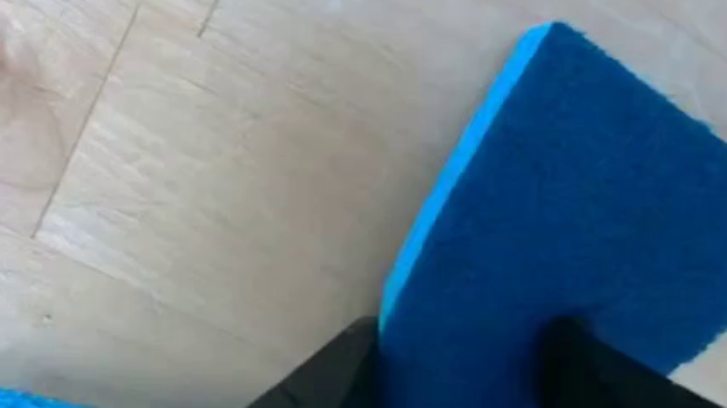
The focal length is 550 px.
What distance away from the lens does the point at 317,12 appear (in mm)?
96

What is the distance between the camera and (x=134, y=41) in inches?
3.78

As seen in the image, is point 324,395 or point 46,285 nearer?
point 324,395

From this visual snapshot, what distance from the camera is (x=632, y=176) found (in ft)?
0.286

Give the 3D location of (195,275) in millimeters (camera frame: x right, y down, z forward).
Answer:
(-31, 13, 104)

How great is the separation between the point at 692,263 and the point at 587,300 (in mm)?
20

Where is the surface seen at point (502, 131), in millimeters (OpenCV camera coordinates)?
(22, -11, 85)

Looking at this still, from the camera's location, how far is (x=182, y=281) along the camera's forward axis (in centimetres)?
10.4

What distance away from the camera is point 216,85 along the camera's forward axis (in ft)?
0.321

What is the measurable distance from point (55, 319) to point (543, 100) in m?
0.096

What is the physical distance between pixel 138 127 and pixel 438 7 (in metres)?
0.056

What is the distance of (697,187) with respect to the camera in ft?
0.289

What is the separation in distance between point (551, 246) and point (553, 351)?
0.058 feet

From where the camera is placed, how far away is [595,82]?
8.4 cm

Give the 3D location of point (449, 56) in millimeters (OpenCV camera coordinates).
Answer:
(15, -26, 98)

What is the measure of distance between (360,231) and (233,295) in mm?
27

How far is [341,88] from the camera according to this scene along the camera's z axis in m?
0.099

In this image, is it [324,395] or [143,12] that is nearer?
[324,395]

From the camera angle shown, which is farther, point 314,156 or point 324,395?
point 314,156

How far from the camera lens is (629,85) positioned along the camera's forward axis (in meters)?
0.084

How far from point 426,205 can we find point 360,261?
1.7 cm
